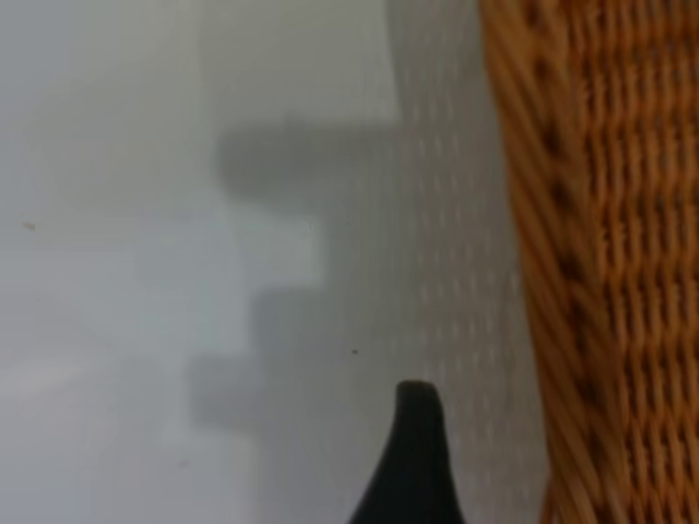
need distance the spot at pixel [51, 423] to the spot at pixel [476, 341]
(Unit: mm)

155 millimetres

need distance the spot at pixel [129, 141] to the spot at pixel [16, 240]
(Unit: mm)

53 millimetres

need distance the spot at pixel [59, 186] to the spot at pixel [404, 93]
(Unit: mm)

126 millimetres

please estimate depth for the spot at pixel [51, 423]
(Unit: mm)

241 millimetres

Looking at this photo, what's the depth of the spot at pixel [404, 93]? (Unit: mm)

239 millimetres

